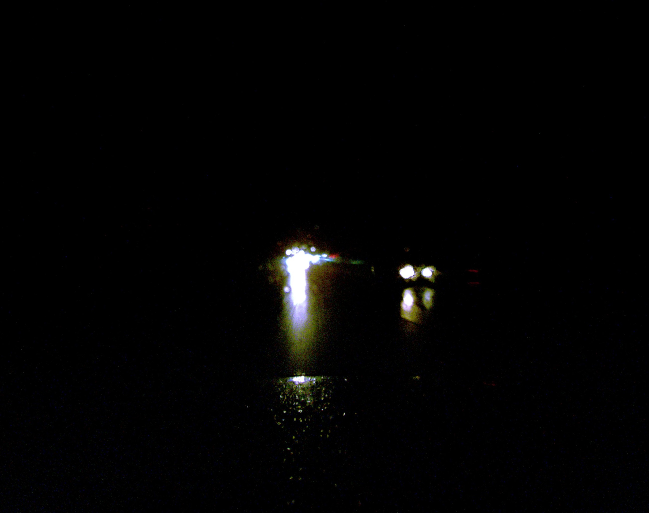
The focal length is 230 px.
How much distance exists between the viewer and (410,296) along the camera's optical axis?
361 inches

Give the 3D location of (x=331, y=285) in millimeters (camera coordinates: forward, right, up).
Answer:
(12707, 331, -1501)

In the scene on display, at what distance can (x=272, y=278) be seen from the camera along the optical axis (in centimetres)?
1675

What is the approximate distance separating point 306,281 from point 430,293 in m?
7.70

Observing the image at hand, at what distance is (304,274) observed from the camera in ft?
64.4

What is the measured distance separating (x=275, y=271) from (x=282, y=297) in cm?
1348

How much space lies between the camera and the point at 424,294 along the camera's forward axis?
980cm

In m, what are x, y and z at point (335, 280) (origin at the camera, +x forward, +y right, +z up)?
(15.31, 0.67, -1.43)

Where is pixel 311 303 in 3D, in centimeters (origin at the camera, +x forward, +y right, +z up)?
(831, -52, -161)

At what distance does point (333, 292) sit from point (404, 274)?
5219 mm

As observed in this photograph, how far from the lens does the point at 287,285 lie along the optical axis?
1350 centimetres

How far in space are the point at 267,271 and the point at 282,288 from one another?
10.8 meters

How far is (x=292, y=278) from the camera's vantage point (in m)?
17.5

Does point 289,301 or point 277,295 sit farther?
point 277,295

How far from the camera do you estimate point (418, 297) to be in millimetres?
9081

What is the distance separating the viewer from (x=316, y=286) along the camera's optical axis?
12.9m

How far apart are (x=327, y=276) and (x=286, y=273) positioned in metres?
5.05

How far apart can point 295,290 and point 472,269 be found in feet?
44.4

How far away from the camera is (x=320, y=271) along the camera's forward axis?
23462mm
